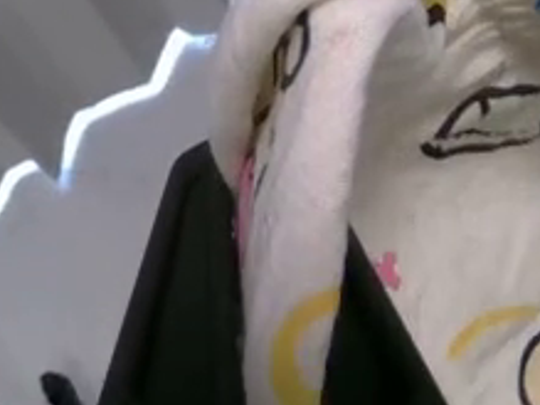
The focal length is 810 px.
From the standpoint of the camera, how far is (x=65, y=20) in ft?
4.37

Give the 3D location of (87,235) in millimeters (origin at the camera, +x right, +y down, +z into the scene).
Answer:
(-319, 59, 1372)

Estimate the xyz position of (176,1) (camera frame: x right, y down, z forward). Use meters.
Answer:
(-0.173, -0.368, 1.449)

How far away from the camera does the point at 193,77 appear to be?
4.879 feet

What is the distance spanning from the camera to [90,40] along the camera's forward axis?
4.543 ft

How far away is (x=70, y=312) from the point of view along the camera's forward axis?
1.30m

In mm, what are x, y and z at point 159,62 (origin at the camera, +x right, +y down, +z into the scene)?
(-213, -266, 1510)

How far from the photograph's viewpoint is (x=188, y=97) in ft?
4.82

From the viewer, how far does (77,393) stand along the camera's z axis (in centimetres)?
120.9

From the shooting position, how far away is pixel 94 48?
1399 millimetres

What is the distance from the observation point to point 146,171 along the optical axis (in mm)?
1410

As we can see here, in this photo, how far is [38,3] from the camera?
50.54 inches
